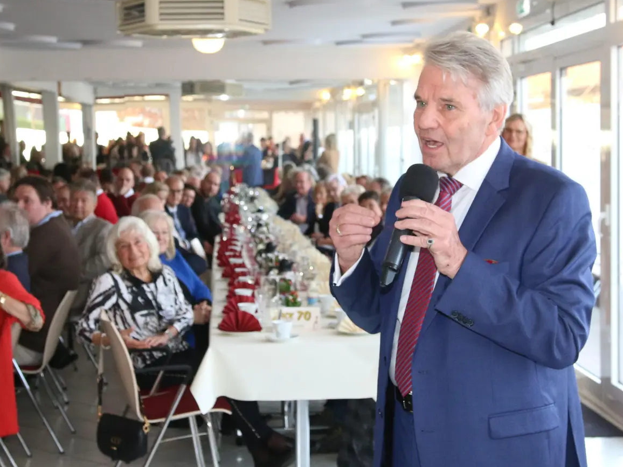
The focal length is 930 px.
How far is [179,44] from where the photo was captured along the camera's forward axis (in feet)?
46.7

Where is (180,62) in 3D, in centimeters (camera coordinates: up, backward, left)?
(267, -1449, 204)

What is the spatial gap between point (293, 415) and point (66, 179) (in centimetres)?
693

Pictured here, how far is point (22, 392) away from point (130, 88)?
18.0 metres

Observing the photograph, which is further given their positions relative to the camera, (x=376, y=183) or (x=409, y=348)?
(x=376, y=183)

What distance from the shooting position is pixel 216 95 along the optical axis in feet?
68.9

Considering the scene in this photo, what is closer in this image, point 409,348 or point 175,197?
point 409,348

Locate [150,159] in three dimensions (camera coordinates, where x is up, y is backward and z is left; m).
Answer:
(1.67, -20.87, 3.64)

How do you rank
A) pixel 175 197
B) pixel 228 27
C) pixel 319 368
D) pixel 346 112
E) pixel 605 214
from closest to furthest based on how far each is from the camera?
pixel 319 368 < pixel 228 27 < pixel 605 214 < pixel 175 197 < pixel 346 112

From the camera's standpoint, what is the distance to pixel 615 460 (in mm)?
5254

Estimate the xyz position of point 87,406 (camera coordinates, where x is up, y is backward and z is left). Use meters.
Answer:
(-1.19, -6.34, 1.54)

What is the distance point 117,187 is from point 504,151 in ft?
30.0

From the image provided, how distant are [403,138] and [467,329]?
1426cm

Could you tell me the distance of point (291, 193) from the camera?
36.5ft

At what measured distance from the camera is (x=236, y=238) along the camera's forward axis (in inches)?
317

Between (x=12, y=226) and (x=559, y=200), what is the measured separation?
4243mm

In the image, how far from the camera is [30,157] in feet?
55.3

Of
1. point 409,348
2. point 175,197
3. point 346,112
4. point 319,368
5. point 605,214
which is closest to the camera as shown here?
point 409,348

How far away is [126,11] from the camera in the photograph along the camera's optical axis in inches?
218

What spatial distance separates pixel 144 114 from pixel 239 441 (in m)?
22.1

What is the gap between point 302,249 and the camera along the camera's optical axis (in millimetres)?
6913

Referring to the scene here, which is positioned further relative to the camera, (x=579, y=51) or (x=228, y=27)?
(x=579, y=51)

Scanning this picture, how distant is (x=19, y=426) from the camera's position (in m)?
5.87
